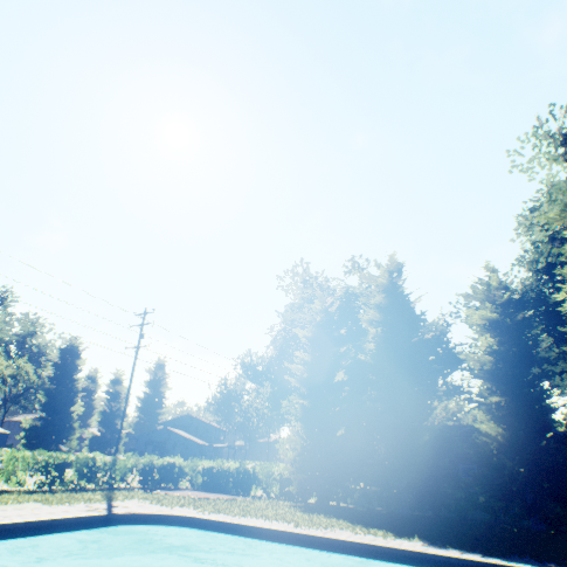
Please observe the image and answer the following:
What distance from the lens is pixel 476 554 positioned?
988cm

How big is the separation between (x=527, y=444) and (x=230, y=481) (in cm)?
1727

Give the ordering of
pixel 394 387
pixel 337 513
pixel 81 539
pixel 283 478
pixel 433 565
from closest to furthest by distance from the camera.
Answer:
pixel 433 565 < pixel 81 539 < pixel 337 513 < pixel 394 387 < pixel 283 478

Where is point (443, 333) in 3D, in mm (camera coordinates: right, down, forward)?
(17915, 5929, 42140)

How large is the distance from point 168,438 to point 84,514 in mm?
55373

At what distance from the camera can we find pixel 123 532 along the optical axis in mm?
12312

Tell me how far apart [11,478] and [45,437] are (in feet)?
104

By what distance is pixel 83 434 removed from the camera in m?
71.7

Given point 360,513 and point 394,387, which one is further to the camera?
point 394,387

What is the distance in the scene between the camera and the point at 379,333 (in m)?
19.6

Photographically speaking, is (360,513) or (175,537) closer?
(175,537)

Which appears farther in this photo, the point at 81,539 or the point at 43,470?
the point at 43,470

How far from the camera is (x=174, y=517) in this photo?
42.6 feet

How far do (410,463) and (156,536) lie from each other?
11145 mm

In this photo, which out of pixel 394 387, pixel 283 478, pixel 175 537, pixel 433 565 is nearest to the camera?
pixel 433 565

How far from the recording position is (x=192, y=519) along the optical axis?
12877 mm

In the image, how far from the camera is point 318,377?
21.9 m

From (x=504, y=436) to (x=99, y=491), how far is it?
19.5 metres

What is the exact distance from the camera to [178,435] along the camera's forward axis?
203 ft

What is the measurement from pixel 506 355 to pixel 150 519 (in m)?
16.8

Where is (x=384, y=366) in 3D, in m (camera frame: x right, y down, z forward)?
(5.30, 4.52, 19.69)

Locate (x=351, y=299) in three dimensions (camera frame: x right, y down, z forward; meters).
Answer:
(7.55, 2.12, 42.02)

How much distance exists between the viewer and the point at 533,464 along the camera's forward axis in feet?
51.1
